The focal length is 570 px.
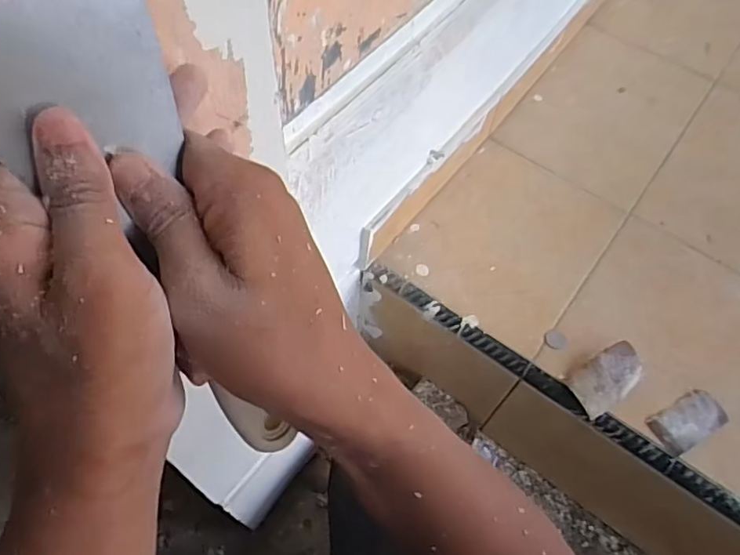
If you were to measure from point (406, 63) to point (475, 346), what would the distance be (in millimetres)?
384

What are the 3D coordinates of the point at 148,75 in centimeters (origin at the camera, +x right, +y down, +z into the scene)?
(-7.8, -7.1, 19.8)

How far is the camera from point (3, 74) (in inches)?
6.68

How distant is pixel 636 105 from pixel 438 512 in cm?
93.4

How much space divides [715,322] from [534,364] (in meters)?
0.267

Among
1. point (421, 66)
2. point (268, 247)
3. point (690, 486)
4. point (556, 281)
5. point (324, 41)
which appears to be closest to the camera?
point (268, 247)

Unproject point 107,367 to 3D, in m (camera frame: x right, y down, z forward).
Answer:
(-0.080, 0.027, 0.170)

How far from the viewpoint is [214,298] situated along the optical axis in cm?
18.6

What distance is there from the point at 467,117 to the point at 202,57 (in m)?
0.626

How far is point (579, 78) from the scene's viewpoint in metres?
1.013

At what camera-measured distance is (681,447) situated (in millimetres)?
700

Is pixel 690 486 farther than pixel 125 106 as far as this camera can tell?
Yes

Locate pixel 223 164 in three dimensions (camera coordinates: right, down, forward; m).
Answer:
(-0.053, -0.041, 0.203)

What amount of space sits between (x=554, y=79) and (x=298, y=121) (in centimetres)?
69.2

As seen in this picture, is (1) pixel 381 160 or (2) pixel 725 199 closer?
(1) pixel 381 160

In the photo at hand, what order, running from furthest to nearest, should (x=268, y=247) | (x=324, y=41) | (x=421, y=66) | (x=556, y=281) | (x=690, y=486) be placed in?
(x=556, y=281) → (x=690, y=486) → (x=421, y=66) → (x=324, y=41) → (x=268, y=247)

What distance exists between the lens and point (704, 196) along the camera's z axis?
34.02 inches

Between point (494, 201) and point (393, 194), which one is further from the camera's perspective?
point (494, 201)

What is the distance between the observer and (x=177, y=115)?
0.683ft

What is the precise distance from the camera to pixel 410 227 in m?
0.849

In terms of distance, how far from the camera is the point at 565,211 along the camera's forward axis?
2.828ft

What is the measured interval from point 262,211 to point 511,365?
62.0 cm

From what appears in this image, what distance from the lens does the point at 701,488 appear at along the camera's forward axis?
0.687 meters
